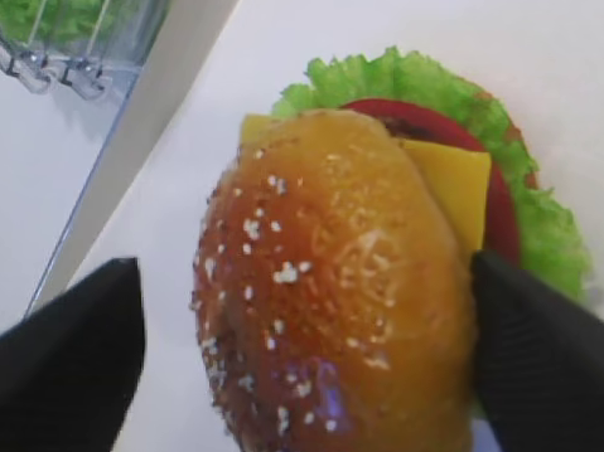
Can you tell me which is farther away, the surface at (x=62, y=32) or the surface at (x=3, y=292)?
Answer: The surface at (x=3, y=292).
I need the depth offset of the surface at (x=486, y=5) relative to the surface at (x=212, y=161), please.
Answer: -7 cm.
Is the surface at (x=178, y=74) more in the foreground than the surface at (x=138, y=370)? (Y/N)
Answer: N.
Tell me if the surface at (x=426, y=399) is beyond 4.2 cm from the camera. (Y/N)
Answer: Y.
